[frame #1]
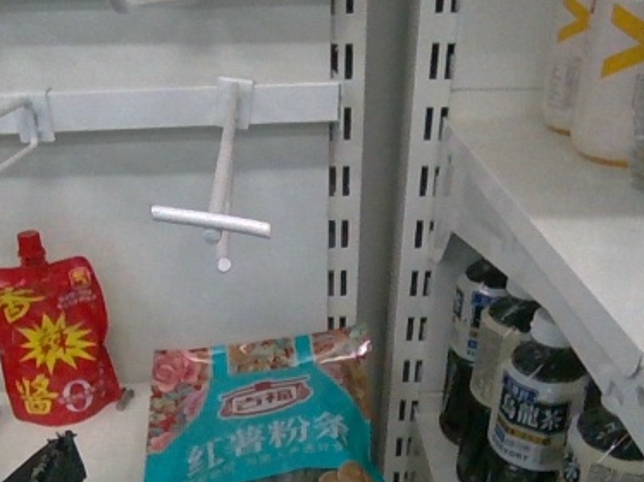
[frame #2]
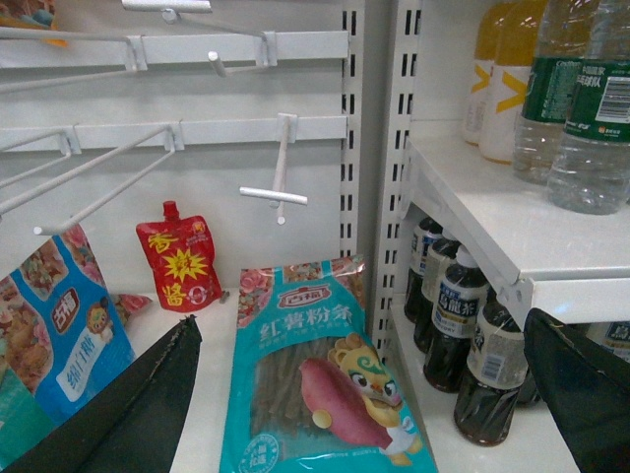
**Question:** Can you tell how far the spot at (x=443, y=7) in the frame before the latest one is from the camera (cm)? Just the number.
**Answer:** 54.2

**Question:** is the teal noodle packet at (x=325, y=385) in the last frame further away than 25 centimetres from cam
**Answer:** Yes

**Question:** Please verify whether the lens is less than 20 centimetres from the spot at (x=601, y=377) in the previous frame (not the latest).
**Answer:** No

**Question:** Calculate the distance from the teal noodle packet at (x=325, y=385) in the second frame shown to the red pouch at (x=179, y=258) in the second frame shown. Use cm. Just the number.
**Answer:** 28.8

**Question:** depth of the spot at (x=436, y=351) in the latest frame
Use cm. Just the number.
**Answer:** 51.4

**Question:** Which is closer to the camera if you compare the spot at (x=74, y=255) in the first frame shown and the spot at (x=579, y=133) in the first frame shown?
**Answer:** spot at (x=579, y=133) in the first frame shown

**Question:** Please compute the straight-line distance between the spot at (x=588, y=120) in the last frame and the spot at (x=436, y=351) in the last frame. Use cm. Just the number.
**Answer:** 32.0

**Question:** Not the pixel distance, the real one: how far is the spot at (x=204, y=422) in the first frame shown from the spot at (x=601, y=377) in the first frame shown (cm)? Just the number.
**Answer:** 34.4

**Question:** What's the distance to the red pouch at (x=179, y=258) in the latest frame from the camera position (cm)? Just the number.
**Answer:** 56.7

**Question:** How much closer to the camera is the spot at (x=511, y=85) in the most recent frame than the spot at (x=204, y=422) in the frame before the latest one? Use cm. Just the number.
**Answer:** 13.9

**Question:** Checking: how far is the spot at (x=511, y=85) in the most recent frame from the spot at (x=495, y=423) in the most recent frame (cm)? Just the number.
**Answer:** 36.8

